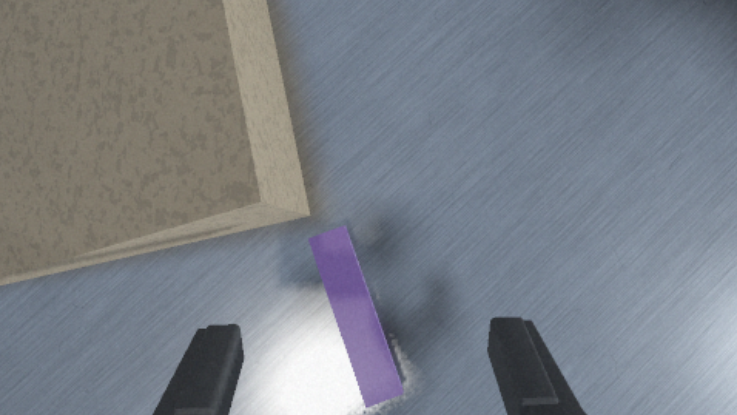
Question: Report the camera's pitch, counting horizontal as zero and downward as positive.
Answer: About 87°

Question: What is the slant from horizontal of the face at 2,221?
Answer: About 27°

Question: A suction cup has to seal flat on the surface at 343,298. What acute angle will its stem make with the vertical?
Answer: About 0°

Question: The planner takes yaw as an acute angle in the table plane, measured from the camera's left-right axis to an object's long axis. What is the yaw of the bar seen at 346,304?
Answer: About 70°

